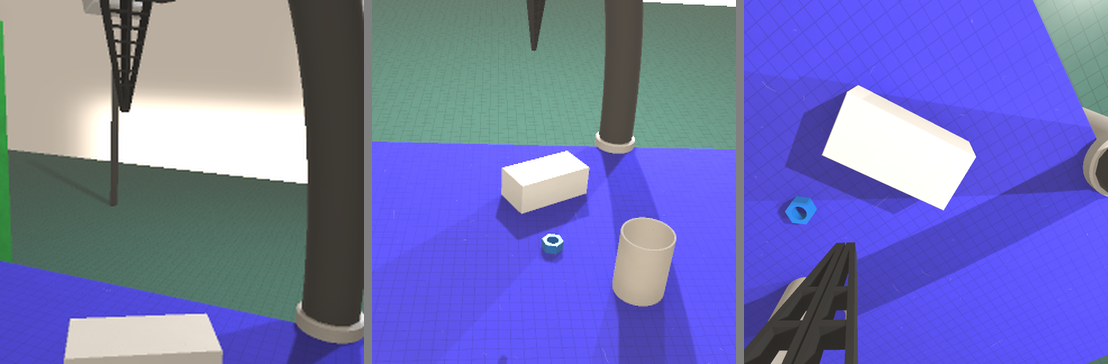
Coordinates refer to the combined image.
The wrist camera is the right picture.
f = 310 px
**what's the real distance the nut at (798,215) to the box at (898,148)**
19.1 cm.

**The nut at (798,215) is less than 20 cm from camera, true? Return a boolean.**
False

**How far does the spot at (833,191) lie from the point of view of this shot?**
42.2 cm.

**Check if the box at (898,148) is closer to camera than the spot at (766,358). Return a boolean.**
False

